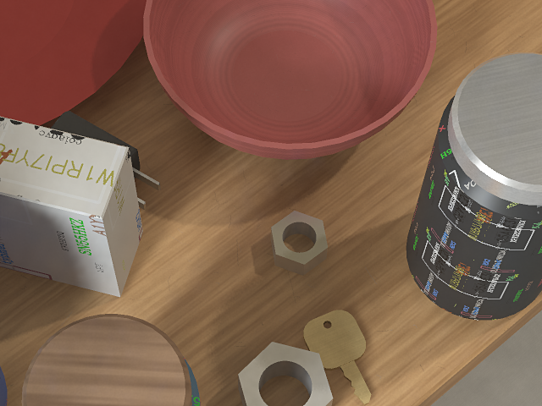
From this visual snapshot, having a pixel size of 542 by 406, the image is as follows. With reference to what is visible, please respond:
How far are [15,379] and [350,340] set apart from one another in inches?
6.25

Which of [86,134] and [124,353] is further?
[86,134]

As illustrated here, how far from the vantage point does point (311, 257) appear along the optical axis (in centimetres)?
57.9

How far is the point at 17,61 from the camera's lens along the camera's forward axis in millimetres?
639

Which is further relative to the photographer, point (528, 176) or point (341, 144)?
point (341, 144)

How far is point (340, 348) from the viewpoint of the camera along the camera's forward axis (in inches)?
22.41

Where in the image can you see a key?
(339, 347)

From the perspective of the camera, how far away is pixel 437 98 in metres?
0.64

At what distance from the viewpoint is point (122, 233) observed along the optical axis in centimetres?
55.1

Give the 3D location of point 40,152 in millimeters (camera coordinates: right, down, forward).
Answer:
(-100, -22, 519)

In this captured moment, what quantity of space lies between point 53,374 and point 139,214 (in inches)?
5.75

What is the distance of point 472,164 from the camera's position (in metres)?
0.47

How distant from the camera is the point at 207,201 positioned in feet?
1.99

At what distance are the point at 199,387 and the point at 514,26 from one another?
268mm

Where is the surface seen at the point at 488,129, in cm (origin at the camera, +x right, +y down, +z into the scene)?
(8.6, -2.9, 47.3)

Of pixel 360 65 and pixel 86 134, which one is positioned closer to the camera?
pixel 86 134

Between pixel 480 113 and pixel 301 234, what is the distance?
0.493ft

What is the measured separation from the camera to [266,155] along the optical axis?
22.67 inches

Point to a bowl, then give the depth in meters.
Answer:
(290, 68), 0.640 meters
